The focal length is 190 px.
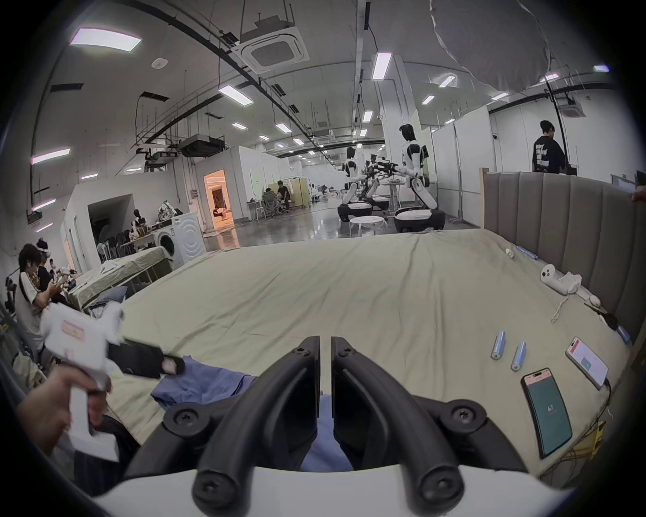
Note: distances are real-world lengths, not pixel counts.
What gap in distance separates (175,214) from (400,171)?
3.257 meters

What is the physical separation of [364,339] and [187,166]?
8.937 m

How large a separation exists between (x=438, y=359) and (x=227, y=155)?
328.96 inches

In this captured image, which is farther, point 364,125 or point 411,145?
point 364,125

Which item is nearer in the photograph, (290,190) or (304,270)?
(304,270)

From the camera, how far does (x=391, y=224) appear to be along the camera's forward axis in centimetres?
333.1

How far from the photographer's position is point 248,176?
683.1 centimetres

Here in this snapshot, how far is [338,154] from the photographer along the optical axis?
281.29 inches

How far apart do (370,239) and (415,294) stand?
57.6cm

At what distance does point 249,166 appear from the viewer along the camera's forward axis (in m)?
6.821

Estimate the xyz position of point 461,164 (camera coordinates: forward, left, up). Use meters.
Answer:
(2.444, -2.351, 1.596)

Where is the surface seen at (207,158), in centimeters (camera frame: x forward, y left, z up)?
(634.7, 481.6, 416.9)

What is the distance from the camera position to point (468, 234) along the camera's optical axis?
87.3cm

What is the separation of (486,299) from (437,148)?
4.162 m

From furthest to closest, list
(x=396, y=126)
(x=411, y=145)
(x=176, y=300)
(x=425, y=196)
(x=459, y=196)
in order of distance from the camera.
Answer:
(x=396, y=126) > (x=459, y=196) > (x=425, y=196) > (x=411, y=145) > (x=176, y=300)

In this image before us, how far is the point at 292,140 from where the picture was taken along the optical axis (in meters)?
7.327

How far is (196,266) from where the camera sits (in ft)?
3.325

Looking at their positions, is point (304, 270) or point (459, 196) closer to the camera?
point (304, 270)

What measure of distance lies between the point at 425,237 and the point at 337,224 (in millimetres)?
3181

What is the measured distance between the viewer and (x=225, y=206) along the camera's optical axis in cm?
731.2

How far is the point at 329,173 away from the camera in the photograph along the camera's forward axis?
714.8 centimetres

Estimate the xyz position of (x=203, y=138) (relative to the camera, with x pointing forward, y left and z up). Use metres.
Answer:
(5.000, 4.197, 4.219)

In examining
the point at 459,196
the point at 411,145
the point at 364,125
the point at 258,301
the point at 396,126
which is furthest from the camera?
the point at 364,125
